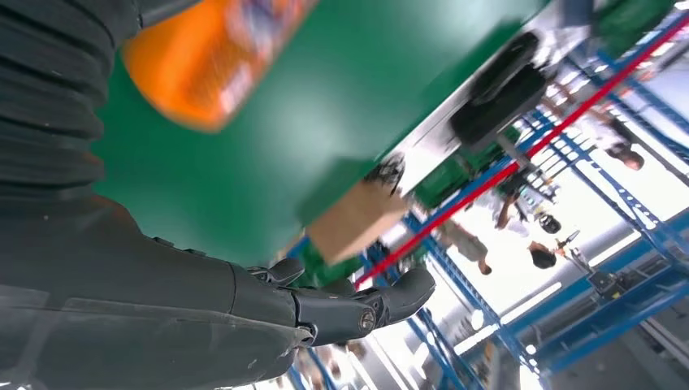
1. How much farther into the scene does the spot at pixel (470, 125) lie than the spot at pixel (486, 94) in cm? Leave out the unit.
14.6
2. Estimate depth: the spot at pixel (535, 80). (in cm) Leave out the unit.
82.7
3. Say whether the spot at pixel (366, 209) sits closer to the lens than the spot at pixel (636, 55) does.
yes
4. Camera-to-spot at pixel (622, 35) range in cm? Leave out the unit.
192.6
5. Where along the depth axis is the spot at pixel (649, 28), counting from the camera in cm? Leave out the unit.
188.6
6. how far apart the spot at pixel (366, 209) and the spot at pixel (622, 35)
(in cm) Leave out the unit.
205.0
